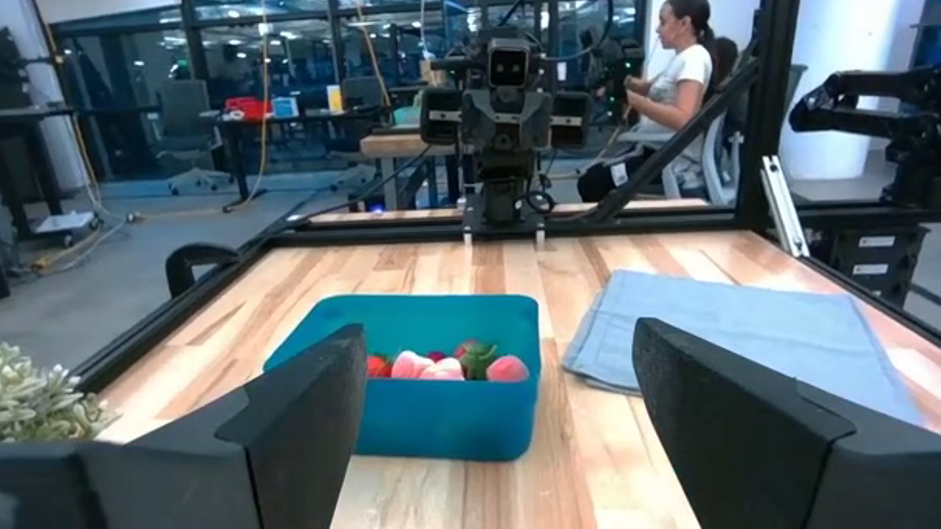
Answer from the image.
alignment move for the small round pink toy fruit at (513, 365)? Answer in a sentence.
Aiming the tool tip at the small round pink toy fruit at (513, 365) without moving forward requires 3.6 cm right and 15.4 cm down.
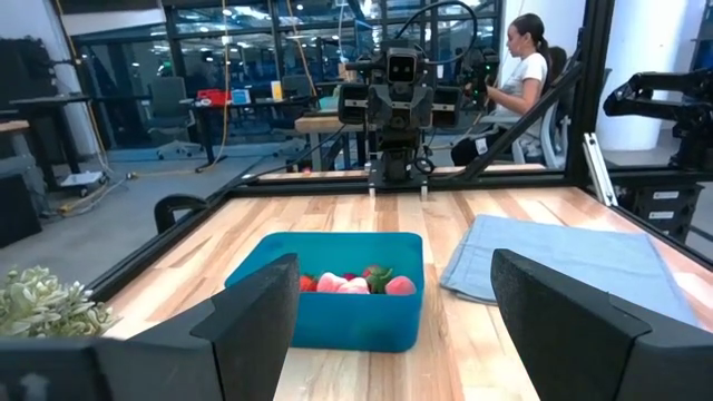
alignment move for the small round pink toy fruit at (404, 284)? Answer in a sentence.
Aiming the tool tip at the small round pink toy fruit at (404, 284) without moving forward requires 3.6 cm right and 15.5 cm down.
